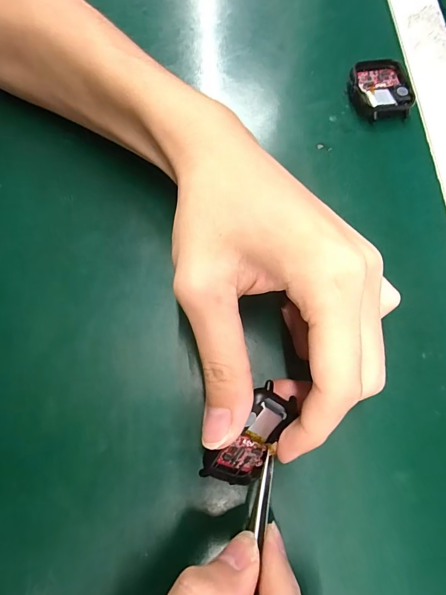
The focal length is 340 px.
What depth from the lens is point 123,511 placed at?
0.161m

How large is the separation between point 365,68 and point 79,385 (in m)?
0.278

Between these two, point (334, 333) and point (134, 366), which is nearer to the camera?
point (334, 333)

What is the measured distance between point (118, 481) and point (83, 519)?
0.070 feet

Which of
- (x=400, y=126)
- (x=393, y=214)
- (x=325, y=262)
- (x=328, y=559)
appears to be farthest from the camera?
(x=400, y=126)

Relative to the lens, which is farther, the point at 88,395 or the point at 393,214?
the point at 393,214

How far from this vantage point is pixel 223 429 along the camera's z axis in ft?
0.446

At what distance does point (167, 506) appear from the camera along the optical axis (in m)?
0.163

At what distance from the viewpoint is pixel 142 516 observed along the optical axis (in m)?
0.160

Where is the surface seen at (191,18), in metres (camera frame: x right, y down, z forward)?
(-0.024, -0.215, 0.265)

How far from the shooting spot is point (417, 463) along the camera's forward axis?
171 millimetres

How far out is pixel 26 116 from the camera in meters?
0.229

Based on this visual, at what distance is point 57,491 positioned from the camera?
163mm

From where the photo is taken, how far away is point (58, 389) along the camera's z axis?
17.6cm

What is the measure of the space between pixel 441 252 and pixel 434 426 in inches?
3.96

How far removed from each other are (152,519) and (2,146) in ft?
0.784

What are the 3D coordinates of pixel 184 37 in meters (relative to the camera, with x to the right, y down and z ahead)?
(-0.029, -0.196, 0.260)

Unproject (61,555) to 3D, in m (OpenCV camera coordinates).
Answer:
(-0.072, 0.116, 0.155)

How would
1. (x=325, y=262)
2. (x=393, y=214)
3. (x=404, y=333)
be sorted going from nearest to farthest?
(x=325, y=262), (x=404, y=333), (x=393, y=214)

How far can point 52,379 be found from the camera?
0.584ft

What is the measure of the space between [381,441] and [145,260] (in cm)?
15.9

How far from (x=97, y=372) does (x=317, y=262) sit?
125 millimetres

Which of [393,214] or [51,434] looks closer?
[51,434]
